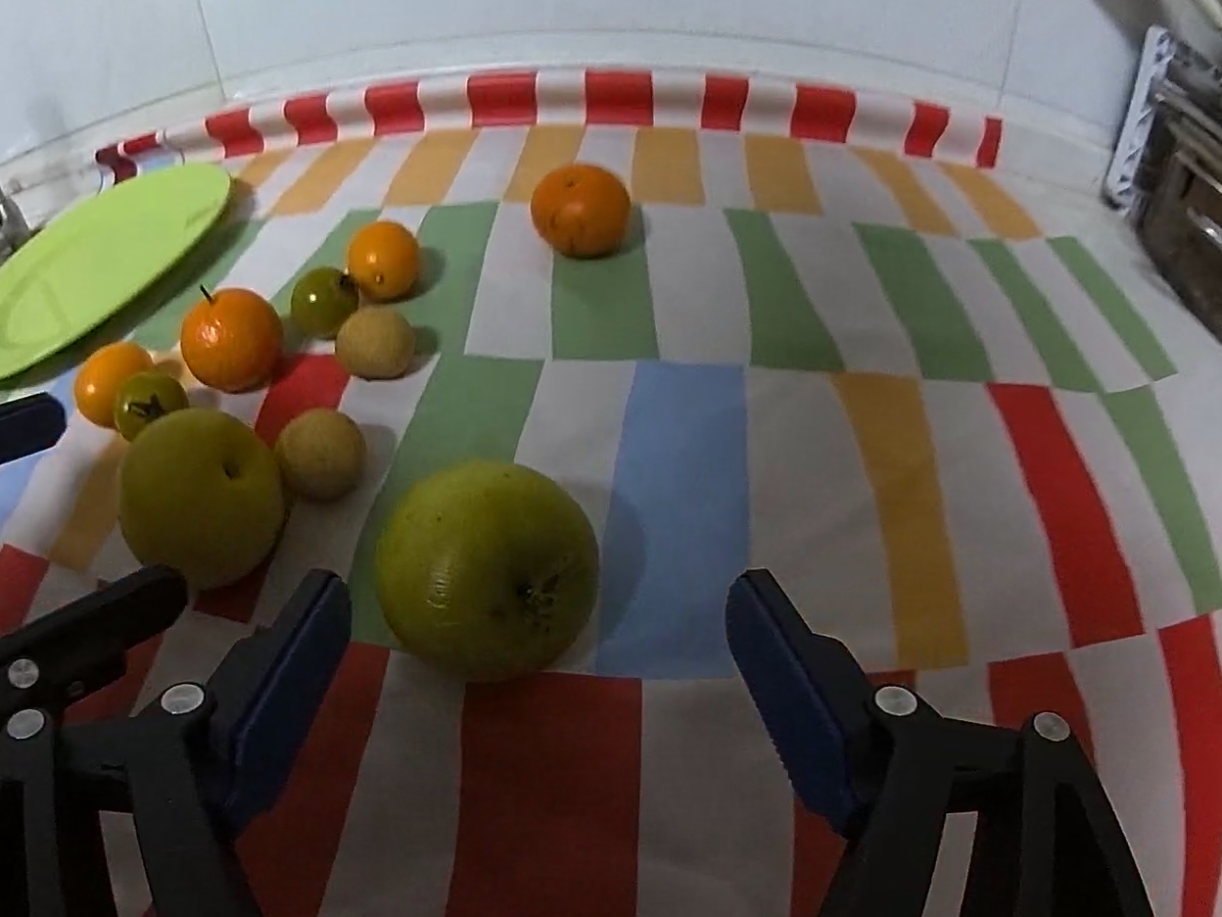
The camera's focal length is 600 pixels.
> Direction in the image for moving the striped cloth near (842, 369) to the large round green fruit near (489, 555)? Answer up or down. Answer in JSON.
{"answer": "down"}
> If the gripper fingers can only open to 9 cm, is the large round green fruit near (489, 555) too wide to fit between them? Answer in JSON.
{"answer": false}
> Answer farther or closer: relative to the camera, which way must the orange near (233, 334) move to reach the large round green fruit near (489, 555)? Answer in JSON.
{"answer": "closer"}
